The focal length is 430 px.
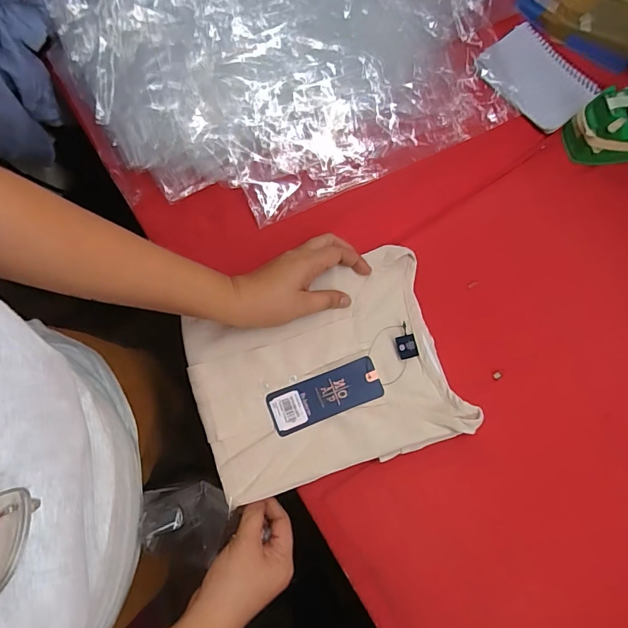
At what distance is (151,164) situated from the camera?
532 millimetres

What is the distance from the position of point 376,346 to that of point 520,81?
14.59 inches

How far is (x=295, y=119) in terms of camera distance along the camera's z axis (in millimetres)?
531

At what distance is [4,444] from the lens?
20.7cm

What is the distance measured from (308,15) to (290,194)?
0.757ft

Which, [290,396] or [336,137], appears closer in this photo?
[290,396]

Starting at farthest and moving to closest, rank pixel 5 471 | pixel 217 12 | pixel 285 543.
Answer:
pixel 217 12, pixel 285 543, pixel 5 471

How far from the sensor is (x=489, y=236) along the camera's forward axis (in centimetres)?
51.4

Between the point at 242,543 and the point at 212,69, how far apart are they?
53.7cm

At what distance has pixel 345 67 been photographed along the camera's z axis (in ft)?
1.751

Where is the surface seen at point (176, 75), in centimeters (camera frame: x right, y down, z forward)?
(-16.5, -28.8, 52.2)

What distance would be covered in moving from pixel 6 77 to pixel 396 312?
56.5 centimetres

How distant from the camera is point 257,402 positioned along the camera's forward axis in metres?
0.462

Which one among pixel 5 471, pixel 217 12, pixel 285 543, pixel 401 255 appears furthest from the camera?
pixel 217 12

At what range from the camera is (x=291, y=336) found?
1.563ft

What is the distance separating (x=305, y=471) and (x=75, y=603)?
249 millimetres

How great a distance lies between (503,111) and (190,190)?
39.8 centimetres

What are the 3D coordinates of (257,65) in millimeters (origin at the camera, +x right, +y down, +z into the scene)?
(-68, -301, 526)

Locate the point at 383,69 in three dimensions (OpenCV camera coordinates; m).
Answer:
(0.085, -0.300, 0.532)

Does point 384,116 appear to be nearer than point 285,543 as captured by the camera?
No

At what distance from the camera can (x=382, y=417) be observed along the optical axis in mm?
458

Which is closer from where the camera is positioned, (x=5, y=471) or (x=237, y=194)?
(x=5, y=471)

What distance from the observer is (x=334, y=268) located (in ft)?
1.595
